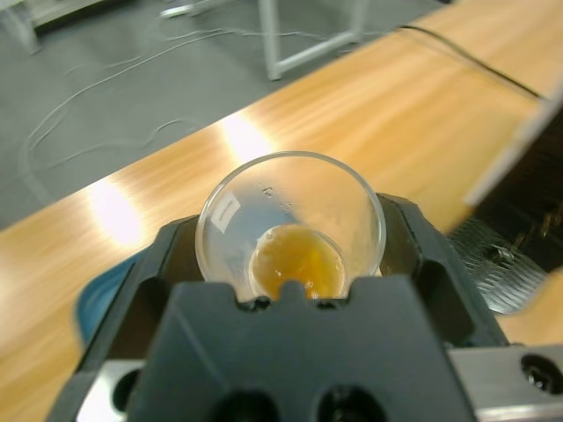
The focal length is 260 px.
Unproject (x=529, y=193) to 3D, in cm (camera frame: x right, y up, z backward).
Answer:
(19.1, 2.7, -20.3)

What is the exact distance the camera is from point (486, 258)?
0.777 ft

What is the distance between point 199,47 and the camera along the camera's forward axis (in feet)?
6.320

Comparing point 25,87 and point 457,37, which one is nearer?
point 457,37

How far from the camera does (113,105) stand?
5.442 ft

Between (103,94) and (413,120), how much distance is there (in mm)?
2080

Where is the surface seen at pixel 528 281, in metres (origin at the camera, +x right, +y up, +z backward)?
(0.211, -0.047, -0.225)

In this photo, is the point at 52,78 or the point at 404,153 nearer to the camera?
the point at 404,153

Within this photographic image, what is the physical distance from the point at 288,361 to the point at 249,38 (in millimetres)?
2404

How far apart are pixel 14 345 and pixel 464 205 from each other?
1.610 ft

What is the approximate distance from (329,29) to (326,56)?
292mm

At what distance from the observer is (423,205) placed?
0.298 metres

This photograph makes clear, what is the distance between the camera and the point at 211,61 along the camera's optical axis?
1827mm

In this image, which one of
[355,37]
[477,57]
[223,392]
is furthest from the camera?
[355,37]

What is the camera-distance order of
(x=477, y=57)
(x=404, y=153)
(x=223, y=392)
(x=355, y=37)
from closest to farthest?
(x=223, y=392) < (x=404, y=153) < (x=477, y=57) < (x=355, y=37)

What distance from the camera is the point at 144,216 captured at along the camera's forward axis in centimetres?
31.3

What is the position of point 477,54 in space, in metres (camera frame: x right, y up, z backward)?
(0.325, 0.297, -0.439)

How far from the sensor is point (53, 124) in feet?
5.278

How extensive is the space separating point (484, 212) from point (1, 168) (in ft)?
7.276

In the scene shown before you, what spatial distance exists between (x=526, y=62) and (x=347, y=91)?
31.4cm

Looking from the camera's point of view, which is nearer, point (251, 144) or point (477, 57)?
point (251, 144)

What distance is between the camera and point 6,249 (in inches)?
11.82

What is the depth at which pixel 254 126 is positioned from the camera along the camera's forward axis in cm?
38.2
